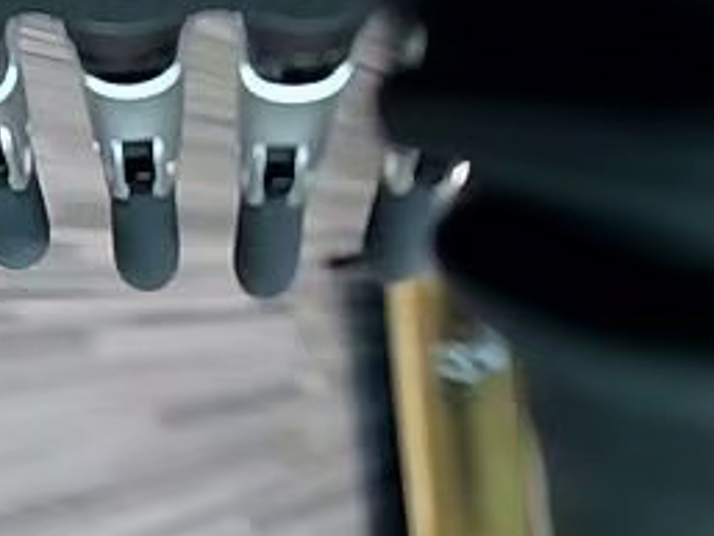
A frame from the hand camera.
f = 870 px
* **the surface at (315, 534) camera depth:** 115.1 cm.
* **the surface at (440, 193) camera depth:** 13.2 cm.
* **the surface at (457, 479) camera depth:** 132.2 cm.
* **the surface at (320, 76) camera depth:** 13.0 cm.
